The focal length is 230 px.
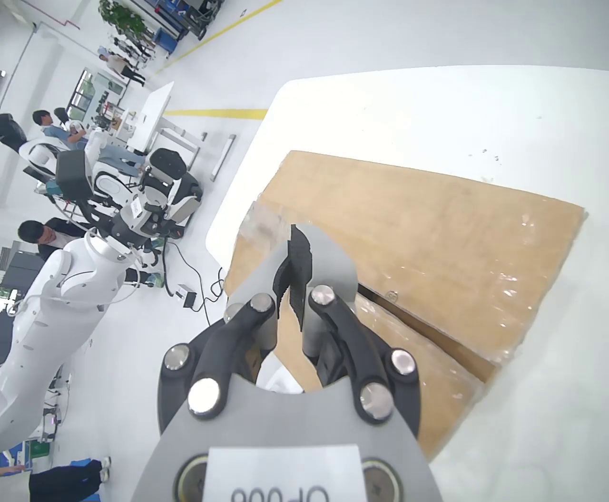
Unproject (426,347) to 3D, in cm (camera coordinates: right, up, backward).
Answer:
(9.4, -7.7, -16.1)

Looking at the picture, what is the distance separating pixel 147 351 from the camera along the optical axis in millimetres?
2090

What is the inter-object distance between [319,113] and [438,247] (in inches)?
19.90

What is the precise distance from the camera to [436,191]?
0.614ft

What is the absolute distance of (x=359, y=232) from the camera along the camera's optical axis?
0.223m

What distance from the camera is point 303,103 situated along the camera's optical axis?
609mm

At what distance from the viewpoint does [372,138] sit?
44.0 cm

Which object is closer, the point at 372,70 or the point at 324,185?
the point at 324,185

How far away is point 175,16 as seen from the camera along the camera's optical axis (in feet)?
11.823

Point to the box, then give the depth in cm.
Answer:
(427, 224), 18.4 cm

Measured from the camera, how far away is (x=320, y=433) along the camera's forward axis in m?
0.051

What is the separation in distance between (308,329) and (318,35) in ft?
7.527

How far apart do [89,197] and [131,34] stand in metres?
6.201

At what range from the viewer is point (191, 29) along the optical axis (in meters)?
3.633

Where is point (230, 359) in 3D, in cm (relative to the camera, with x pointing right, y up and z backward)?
(-2.0, -3.5, -6.6)

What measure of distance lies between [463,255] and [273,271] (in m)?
0.146

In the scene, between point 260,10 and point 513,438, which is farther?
point 260,10

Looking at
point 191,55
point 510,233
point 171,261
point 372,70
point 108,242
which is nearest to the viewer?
point 510,233
